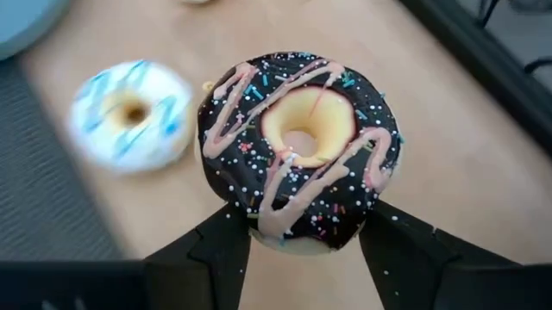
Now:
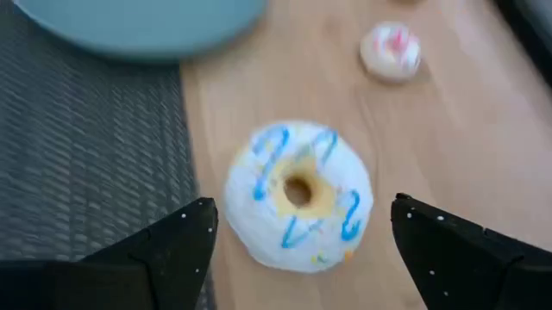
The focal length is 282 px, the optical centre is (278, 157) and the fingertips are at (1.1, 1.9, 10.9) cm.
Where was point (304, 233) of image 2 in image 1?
[133, 139]
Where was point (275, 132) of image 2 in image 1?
[96, 79]
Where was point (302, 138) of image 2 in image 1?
[118, 76]
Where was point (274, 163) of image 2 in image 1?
[102, 101]
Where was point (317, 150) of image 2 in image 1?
[132, 79]
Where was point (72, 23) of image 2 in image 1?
out of view
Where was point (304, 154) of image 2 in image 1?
[122, 86]
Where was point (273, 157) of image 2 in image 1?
[96, 98]
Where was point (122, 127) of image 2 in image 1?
out of view
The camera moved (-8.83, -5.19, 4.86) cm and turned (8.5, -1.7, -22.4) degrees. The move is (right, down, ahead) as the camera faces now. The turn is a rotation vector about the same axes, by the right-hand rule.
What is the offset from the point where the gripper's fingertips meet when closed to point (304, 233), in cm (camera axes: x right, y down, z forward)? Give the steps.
Match in image 1: (133, 139)
Lens distortion: small
Without the rotation = (133, 139) rotated by (-8.5, 1.7, 22.4) degrees = (154, 129)
Parallax in x = 154 - 304 = -150 px
Pixels from centre = 154 - 278 = -124 px
Depth = (focal length · move right - pixels from centre · move ahead) / parallax = (282 · (-8.83) - (-124) · 4.86) / (-150) = (-2490.06 - (-602.64)) / (-150) = -1887.42 / (-150) = 12.6 cm
Right of the camera = (x - centre x) · depth / focal length = (304 - 278) · 12.6 / 282 = 1.2 cm
Down from the camera = (y - centre y) · depth / focal length = (233 - 157) · 12.6 / 282 = 3.4 cm
From the fingertips = (right, down, depth) - fingertips = (1.2, 3.4, 12.6) - (1.1, 1.9, 10.9) = (0.1, 1.5, 1.7) cm
Between the fingers? no
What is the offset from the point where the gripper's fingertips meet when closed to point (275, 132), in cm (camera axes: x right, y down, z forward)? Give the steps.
Match in image 1: (96, 79)
Lens distortion: small
Without the rotation = (96, 79) rotated by (-8.5, 1.7, 22.4) degrees = (148, 65)
Parallax in x = 148 - 275 = -127 px
Pixels from centre = 148 - 278 = -130 px
Depth = (focal length · move right - pixels from centre · move ahead) / parallax = (282 · (-8.83) - (-130) · 4.86) / (-127) = (-2490.06 - (-631.8)) / (-127) = -1858.26 / (-127) = 14.6 cm
Right of the camera = (x - centre x) · depth / focal length = (275 - 278) · 14.6 / 282 = -0.2 cm
Down from the camera = (y - centre y) · depth / focal length = (132 - 157) · 14.6 / 282 = -1.3 cm
From the fingertips = (right, down, depth) - fingertips = (-0.2, -1.3, 14.6) - (1.1, 1.9, 10.9) = (-1.3, -3.2, 3.7) cm
Between the fingers? no
